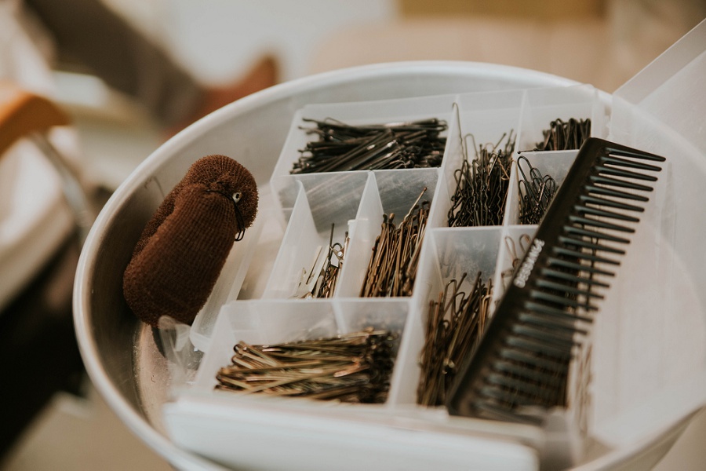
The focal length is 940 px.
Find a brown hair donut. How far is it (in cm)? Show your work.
Pixel: (190, 240)
Opposite edges: (141, 319), (237, 163)
Size in pixels = sqrt((237 - 141)^2 + (319 - 163)^2) = 183 px
True size: about 10.2 cm
Distance from the camera = focal length * true size / size in pixels = 940 * 10.2 / 183 = 52.4 cm
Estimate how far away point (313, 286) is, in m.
0.560
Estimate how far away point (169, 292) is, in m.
0.511
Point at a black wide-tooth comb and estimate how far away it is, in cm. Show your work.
Pixel: (554, 289)
Opposite edges: (489, 416), (630, 147)
Size in pixels = sqrt((630 - 489)^2 + (416 - 147)^2) = 304 px
True size: about 15.4 cm
Distance from the camera = focal length * true size / size in pixels = 940 * 15.4 / 304 = 47.6 cm
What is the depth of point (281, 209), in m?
0.591
